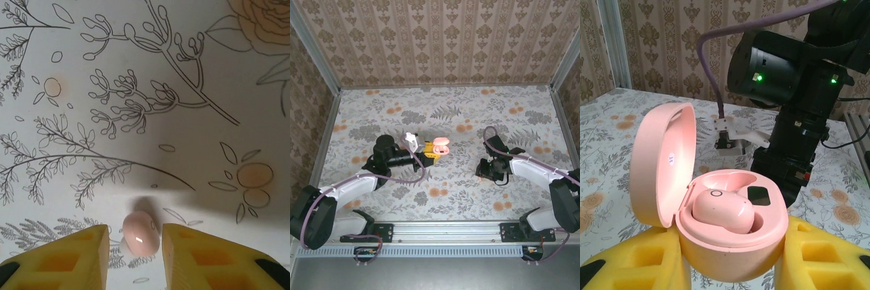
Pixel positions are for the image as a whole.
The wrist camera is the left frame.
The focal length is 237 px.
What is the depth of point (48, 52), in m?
0.103
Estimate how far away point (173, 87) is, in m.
0.090
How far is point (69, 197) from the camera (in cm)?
12.7
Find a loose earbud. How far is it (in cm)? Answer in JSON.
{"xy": [141, 233], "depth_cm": 10.5}
